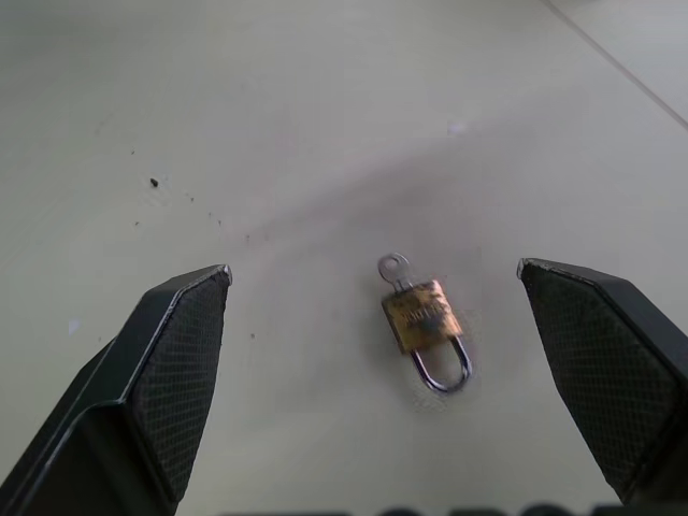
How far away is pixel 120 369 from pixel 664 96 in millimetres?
262

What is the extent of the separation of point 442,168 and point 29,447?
0.170m

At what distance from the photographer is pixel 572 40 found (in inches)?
8.91

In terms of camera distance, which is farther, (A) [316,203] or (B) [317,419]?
(A) [316,203]

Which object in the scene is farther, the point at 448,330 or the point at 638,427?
the point at 448,330

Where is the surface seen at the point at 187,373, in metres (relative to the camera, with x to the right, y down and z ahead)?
(-0.026, 0.020, 0.073)

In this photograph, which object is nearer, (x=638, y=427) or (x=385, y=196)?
(x=638, y=427)

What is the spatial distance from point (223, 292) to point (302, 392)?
0.056 m

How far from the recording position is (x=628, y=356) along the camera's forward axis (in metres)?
0.065

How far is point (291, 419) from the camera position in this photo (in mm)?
130

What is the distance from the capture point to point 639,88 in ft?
0.691

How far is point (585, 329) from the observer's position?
7.6 centimetres

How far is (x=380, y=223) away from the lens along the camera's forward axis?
174 mm

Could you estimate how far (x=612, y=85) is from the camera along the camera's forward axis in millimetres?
212

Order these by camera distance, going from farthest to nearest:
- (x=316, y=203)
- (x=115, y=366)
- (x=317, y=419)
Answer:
(x=316, y=203) → (x=317, y=419) → (x=115, y=366)

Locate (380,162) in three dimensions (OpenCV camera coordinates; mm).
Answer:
(18, -42, 189)

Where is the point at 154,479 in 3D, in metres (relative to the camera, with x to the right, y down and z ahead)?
(-0.028, 0.034, 0.064)

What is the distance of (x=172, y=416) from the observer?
0.067m

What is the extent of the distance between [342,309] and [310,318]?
12 millimetres

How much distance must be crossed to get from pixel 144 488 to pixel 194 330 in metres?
0.026

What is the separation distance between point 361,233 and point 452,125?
7.4 cm

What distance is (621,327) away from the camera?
66 millimetres

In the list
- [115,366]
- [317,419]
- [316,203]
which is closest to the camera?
[115,366]
